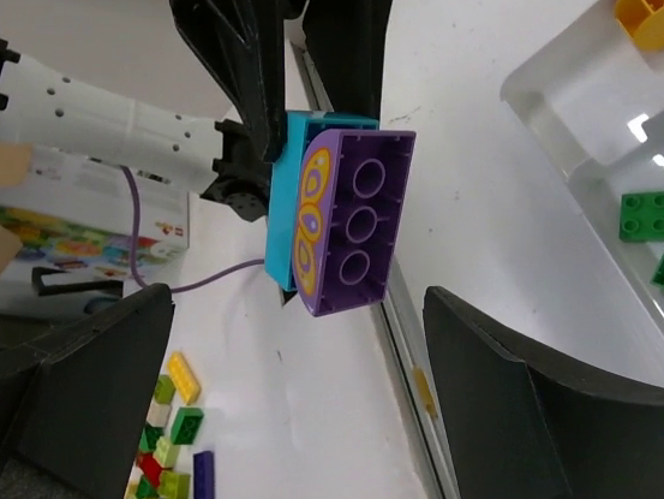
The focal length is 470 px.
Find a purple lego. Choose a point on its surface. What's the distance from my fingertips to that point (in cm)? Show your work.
Where the fingertips would meet: pixel (295, 294), depth ≈ 14.9 cm
Purple lego: pixel (353, 170), depth ≈ 14.8 cm
Ahead = object depth − fingertip depth = 14.8 − 14.9 = -0.1 cm
Right of the fingertips ≈ 1.8 cm
Down from the fingertips ≈ -3.9 cm
Total distance = √(ahead² + right² + down²) = √((-0.1)² + 1.8² + (-3.9)²) = 4.3 cm
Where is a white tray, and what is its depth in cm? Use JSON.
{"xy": [598, 101], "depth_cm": 35.6}
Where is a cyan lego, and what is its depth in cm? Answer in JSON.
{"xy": [305, 123], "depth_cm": 15.3}
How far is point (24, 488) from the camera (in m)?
0.076
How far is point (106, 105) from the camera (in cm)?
41.5
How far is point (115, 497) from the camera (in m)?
0.110
